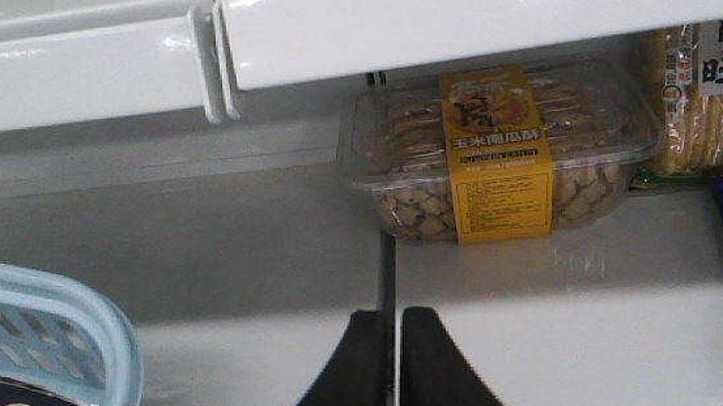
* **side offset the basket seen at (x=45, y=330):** Left 18 centimeters
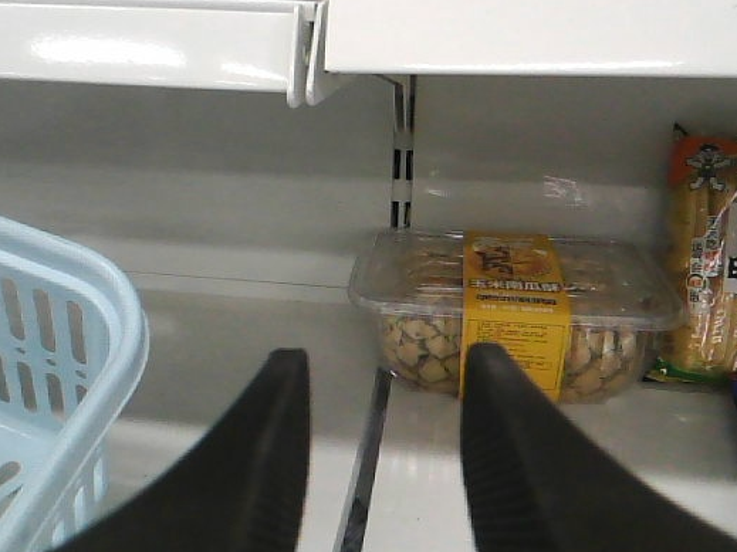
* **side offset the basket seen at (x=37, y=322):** Left 16 centimeters
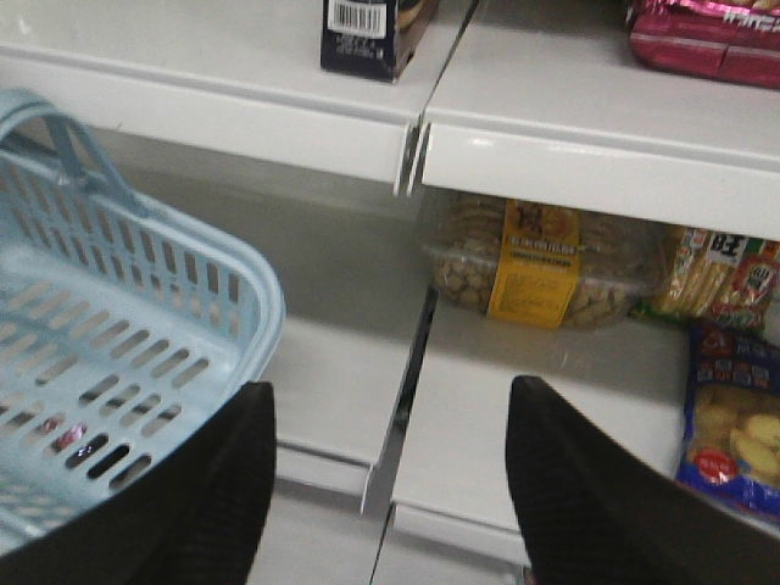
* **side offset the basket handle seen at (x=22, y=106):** Left 17 centimeters
